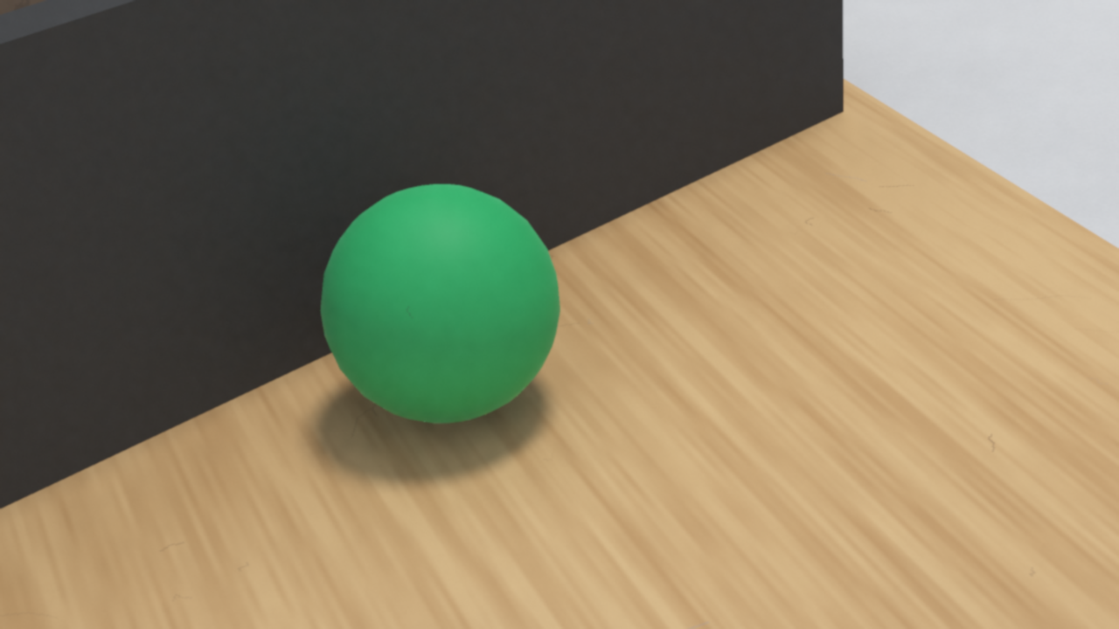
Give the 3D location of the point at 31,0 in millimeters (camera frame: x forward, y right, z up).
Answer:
(335, -96, 57)

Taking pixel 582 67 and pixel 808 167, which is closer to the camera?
pixel 582 67

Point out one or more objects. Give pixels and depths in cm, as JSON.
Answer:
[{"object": "ball", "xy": [440, 303], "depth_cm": 28.9}]

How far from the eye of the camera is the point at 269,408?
0.32 meters

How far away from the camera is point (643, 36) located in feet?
1.19

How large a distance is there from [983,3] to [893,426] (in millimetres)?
197

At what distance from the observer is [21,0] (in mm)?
333

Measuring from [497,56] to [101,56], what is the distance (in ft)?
0.26

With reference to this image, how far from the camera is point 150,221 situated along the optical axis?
30.3 cm

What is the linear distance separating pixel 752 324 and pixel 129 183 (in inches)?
4.43

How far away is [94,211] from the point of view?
0.969ft

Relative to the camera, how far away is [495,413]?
315mm

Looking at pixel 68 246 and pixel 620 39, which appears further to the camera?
pixel 620 39

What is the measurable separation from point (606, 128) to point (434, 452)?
89 millimetres

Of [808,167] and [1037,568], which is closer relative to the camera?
[1037,568]

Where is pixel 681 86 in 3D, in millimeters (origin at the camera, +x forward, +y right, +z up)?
(375, 25, 46)

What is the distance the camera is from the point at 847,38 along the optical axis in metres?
0.45

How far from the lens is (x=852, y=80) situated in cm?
42.9
